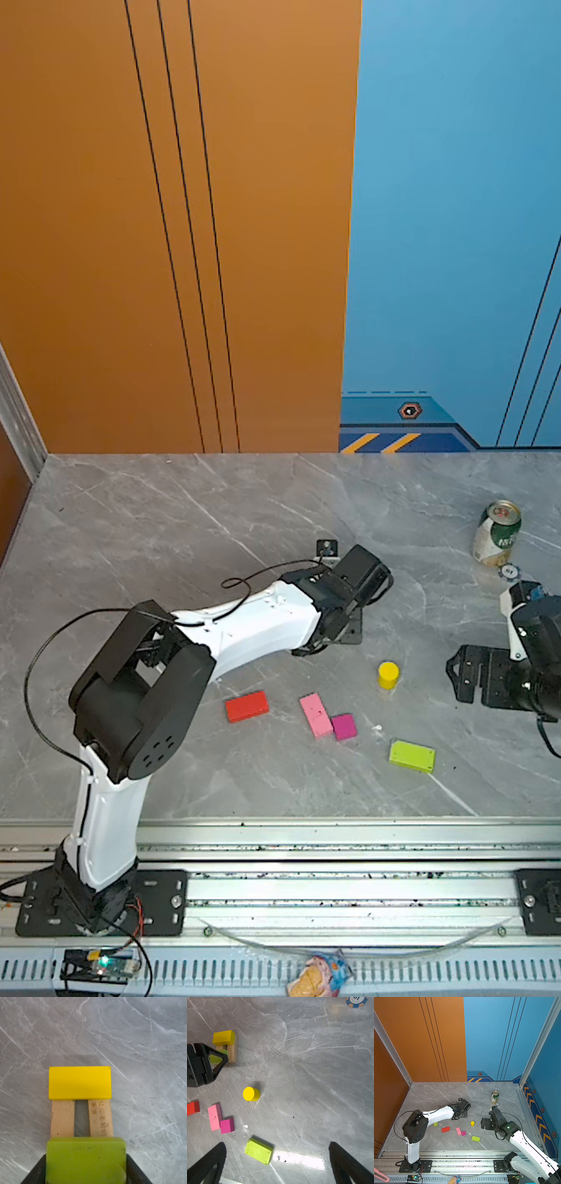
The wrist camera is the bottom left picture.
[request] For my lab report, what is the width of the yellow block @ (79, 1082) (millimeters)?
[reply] approximately 30 millimeters
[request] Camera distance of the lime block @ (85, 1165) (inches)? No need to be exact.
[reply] approximately 3 inches
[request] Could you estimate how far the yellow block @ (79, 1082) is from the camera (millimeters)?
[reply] approximately 111 millimeters
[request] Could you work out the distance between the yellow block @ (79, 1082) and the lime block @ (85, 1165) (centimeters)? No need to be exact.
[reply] approximately 7 centimeters
